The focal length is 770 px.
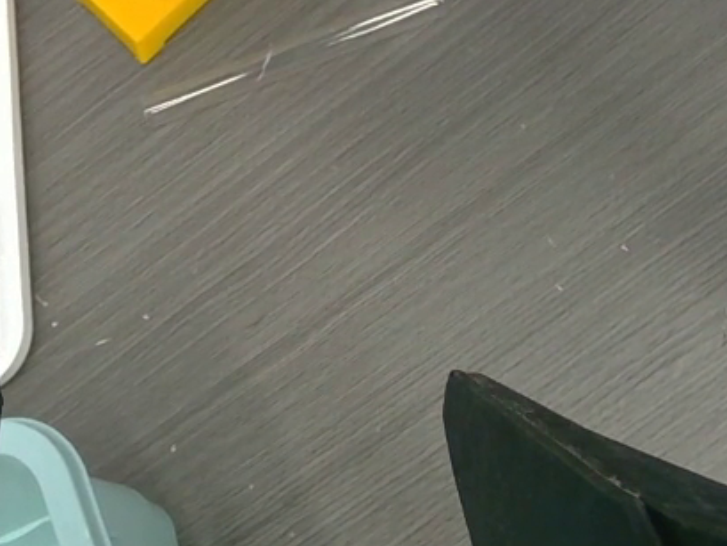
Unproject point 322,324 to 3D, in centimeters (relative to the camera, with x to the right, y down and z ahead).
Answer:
(-2.2, 2.6, 39.0)

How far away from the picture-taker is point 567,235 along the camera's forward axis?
1.267ft

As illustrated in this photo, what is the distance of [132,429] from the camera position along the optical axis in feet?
1.267

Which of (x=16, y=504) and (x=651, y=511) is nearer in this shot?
(x=651, y=511)

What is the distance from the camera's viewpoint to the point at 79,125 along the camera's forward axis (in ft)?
1.459

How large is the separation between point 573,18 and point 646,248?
12.7 cm

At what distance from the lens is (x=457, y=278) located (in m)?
0.388

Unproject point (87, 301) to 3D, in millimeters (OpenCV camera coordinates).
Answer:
(-154, 16, 411)

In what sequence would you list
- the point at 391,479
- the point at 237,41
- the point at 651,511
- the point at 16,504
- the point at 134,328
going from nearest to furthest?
the point at 651,511
the point at 16,504
the point at 391,479
the point at 134,328
the point at 237,41

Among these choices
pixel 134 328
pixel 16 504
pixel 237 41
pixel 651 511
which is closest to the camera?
pixel 651 511

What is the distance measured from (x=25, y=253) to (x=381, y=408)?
0.724 feet

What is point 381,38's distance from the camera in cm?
43.2

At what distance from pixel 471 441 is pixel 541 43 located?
1.066 ft

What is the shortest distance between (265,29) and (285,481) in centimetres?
25.4

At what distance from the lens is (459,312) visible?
382 millimetres

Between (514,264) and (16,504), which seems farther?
(514,264)

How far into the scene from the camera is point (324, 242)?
402 mm

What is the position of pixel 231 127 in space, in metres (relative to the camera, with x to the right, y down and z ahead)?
(-0.075, -0.082, 0.429)

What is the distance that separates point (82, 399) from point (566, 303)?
250 millimetres

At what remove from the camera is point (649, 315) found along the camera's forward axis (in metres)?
0.371

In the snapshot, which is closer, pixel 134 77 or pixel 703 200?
pixel 703 200

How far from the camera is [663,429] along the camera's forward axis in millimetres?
356

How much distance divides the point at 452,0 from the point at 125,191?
209 mm
